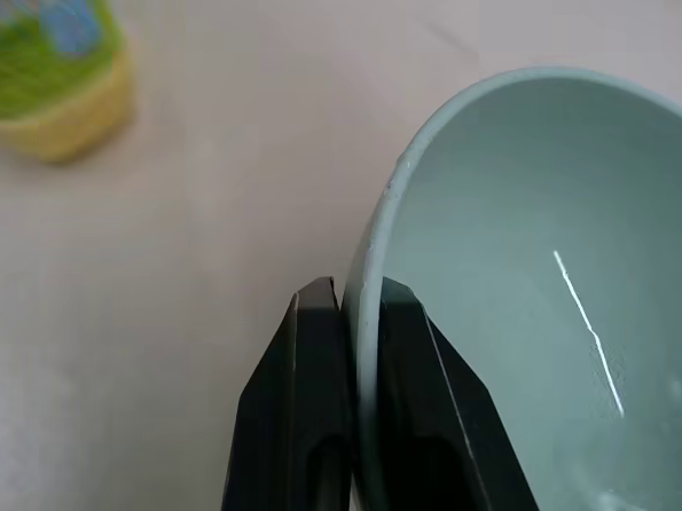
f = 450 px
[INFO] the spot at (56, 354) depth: 156 millimetres.
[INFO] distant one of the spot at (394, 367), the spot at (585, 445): The spot at (585, 445).
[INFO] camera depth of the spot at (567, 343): 146 millimetres.
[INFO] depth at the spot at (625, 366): 147 millimetres.
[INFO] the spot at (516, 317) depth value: 142 millimetres.
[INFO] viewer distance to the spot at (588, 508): 130 millimetres.
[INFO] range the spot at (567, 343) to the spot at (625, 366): 20 millimetres.
